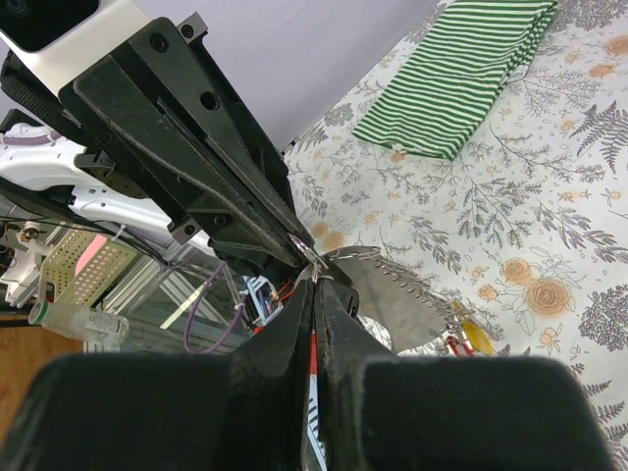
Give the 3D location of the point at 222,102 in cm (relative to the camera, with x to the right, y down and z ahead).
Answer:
(-4.3, -6.2, 17.3)

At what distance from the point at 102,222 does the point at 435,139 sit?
624 mm

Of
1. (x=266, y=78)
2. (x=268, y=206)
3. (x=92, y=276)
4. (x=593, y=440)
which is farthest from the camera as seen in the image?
(x=92, y=276)

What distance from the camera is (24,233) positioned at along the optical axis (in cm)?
112.4

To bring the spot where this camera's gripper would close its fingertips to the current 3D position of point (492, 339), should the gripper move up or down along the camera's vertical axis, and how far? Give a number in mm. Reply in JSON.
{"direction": "down", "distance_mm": 85}

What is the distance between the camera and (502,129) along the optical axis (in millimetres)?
499

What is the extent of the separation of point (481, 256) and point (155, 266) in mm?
677

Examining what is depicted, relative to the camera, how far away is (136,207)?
0.475 m

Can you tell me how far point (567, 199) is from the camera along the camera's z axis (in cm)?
41.7

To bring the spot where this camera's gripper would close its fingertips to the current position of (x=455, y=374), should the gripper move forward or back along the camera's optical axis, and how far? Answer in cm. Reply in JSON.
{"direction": "back", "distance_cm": 11.6}

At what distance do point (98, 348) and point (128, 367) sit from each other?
0.950 metres

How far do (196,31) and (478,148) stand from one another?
0.424 m

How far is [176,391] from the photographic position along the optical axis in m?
0.033

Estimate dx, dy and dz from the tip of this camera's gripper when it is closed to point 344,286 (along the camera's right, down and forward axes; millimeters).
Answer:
(13, 2, 21)

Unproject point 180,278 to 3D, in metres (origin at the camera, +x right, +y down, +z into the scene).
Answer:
(-0.292, 0.081, 0.815)

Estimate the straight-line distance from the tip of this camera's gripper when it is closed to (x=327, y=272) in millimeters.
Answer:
14

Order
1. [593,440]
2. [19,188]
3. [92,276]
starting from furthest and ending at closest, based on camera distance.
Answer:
[92,276] → [19,188] → [593,440]

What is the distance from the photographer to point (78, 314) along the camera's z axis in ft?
2.387

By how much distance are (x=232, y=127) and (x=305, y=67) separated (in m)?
0.623

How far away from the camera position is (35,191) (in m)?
0.451

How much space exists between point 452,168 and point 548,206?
0.434 ft

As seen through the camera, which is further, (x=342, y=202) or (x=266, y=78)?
(x=266, y=78)

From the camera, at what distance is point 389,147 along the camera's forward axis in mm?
597

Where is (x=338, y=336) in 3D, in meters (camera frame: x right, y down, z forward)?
(0.005, 0.023, 0.091)

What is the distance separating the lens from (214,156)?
0.550ft

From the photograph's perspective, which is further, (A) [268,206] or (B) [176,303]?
(B) [176,303]

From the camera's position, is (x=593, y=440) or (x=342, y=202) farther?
(x=342, y=202)
